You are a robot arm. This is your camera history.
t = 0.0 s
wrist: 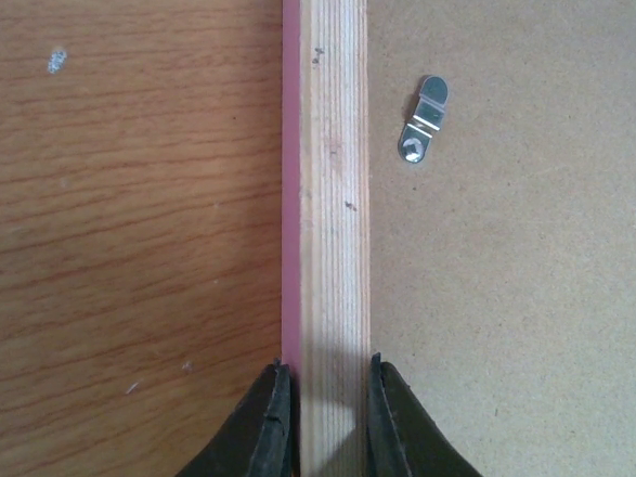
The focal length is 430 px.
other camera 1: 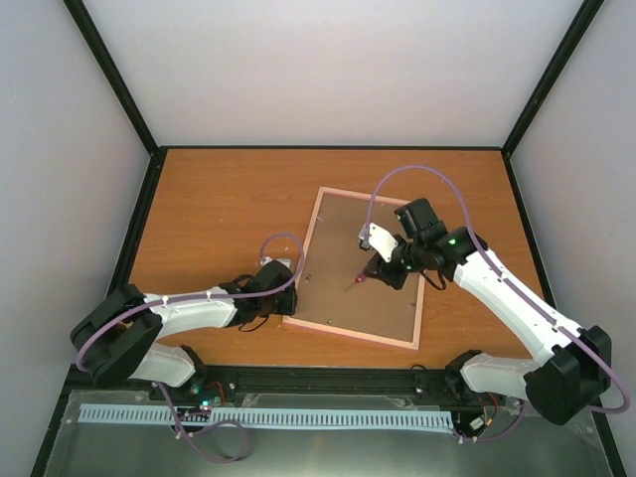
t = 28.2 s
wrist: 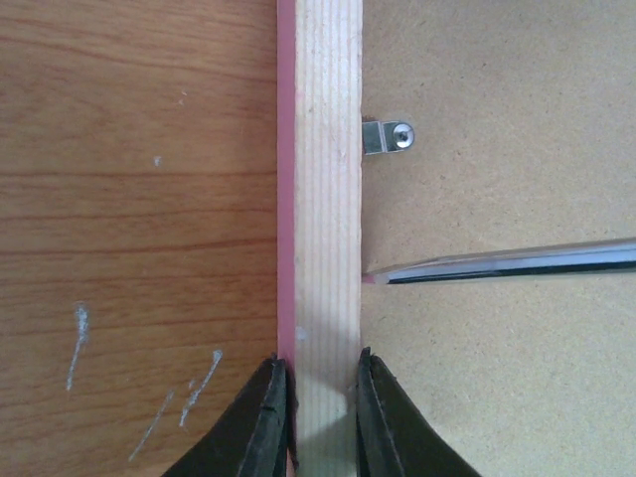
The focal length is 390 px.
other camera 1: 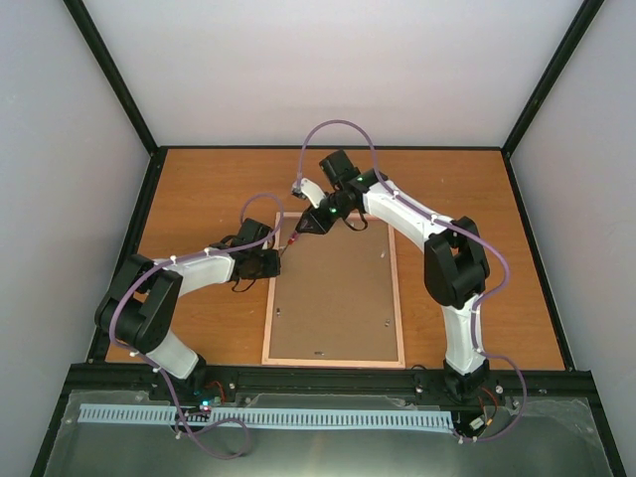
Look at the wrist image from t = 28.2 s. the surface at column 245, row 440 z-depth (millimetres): 58
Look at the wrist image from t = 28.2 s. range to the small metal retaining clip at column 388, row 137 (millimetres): 100
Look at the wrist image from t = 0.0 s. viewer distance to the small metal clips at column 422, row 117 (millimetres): 107
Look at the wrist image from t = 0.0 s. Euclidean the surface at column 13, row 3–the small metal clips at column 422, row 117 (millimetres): 96
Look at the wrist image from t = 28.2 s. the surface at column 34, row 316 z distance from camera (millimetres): 86
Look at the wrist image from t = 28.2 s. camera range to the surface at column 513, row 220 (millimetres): 116
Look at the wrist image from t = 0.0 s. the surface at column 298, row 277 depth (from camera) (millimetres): 85
